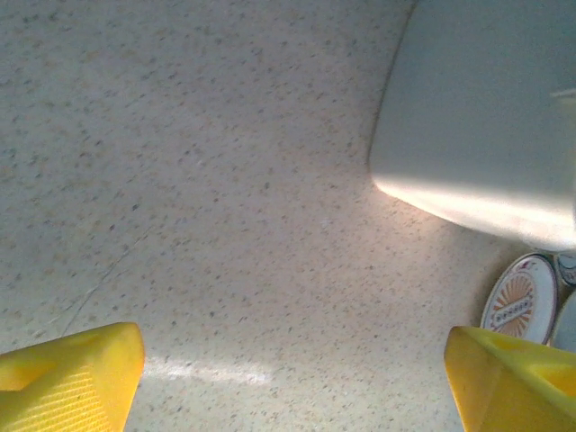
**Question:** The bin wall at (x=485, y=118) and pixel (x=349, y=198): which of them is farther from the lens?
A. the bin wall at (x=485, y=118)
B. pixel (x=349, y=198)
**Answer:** B.

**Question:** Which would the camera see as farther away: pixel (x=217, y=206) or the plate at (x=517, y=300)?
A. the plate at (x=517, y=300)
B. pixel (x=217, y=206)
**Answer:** A.

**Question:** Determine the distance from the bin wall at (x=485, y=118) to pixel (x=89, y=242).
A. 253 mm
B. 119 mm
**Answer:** A.

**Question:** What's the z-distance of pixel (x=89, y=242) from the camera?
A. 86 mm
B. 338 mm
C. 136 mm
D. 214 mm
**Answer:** D.

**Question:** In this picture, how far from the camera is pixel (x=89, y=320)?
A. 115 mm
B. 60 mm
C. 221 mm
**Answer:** C.

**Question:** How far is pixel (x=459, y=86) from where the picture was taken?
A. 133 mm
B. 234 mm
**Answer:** B.

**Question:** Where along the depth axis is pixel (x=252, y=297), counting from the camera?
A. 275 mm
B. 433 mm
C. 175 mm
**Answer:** A.

